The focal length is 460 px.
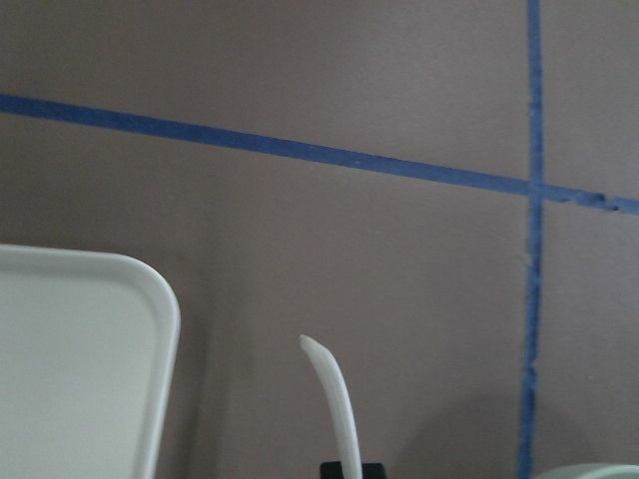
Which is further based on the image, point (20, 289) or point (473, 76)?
point (473, 76)

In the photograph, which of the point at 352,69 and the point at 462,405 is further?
the point at 352,69

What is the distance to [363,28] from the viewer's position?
0.283m

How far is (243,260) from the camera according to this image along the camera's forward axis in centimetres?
24.1

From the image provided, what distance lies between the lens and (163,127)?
0.245 m

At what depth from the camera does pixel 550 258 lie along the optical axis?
0.281m

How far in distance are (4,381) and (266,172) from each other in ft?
0.516

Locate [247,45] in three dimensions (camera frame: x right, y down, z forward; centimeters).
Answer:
(-4.1, -11.2, 26.5)

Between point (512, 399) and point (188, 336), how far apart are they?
180 mm

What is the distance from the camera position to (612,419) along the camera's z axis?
0.270m

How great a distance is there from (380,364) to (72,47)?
0.766 feet

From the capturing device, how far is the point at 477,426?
25.3 cm

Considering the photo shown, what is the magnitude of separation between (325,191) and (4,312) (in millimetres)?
166

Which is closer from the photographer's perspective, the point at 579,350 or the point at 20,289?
the point at 20,289

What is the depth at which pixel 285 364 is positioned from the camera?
237 millimetres

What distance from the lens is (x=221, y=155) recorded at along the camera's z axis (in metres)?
0.249

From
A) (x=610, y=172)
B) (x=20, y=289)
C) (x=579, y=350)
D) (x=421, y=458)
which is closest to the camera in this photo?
(x=20, y=289)

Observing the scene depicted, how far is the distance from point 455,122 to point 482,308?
11.3 cm

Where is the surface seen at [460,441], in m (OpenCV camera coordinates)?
(0.075, 0.107, 0.249)

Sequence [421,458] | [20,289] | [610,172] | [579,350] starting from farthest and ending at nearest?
1. [610,172]
2. [579,350]
3. [421,458]
4. [20,289]

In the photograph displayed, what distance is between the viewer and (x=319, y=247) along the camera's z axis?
0.252 meters

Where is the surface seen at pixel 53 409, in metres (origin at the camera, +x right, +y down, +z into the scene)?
(-0.120, 0.075, 0.208)

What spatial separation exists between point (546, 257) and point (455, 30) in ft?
0.505
